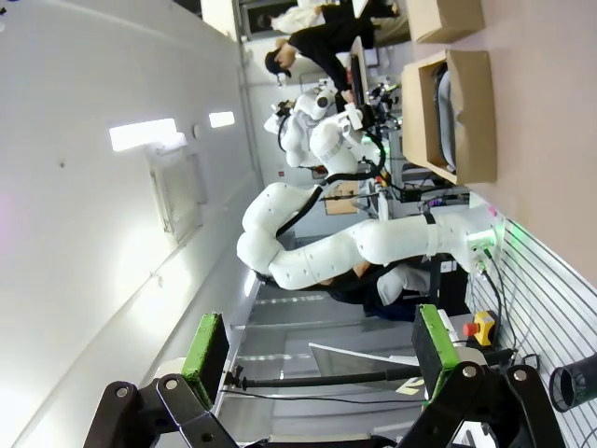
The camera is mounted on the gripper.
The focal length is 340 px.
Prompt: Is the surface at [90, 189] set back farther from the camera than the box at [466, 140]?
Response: yes

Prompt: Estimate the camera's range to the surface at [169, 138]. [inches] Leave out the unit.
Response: 116.4

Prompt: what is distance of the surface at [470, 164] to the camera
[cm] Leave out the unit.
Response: 54.5

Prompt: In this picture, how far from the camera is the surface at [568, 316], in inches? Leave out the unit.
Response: 19.5

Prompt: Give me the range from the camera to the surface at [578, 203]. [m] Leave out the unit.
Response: 0.317

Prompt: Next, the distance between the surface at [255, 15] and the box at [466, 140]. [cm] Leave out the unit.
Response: 590.9

